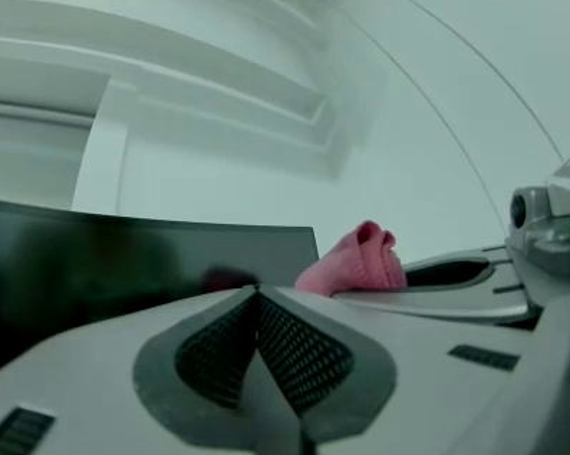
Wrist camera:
1. For this image, is point (293, 375) less than 40mm away from the camera? Yes or no?
No.
2. For this image, is point (257, 292) less than 75mm away from the camera? Yes or no?
No.
3. For this image, is point (211, 260) less than 100mm away from the camera? Yes or no?
No.
4. For this image, is point (303, 372) less than 40mm away from the camera? Yes or no?
No.
5. For this image, is point (414, 122) less than 500mm away from the camera? Yes or no?
No.
6. For this image, is point (115, 158) less than 930mm away from the camera? Yes or no?
Yes.
7. Tell me how far into the scene point (177, 201) sits, measured from the camera. Report lengths in mm. Number only.
520
